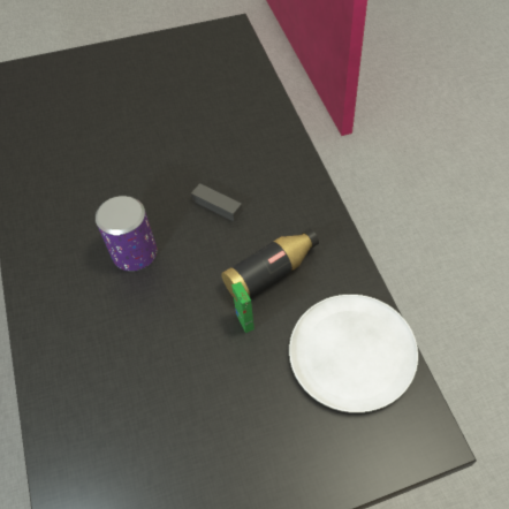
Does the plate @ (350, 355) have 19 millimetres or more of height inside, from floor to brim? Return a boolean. False
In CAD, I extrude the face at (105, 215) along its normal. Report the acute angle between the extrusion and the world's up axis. 0°
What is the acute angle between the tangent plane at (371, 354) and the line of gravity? 90°
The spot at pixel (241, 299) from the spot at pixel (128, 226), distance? 210 millimetres
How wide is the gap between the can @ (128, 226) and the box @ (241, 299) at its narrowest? 173 millimetres
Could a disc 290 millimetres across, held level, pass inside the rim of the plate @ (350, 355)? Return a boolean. False
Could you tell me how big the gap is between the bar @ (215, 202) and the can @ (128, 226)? 105 millimetres
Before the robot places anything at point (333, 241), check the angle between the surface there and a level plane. 0°
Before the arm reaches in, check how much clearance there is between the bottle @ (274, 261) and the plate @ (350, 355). 70 millimetres
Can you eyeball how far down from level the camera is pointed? 56°
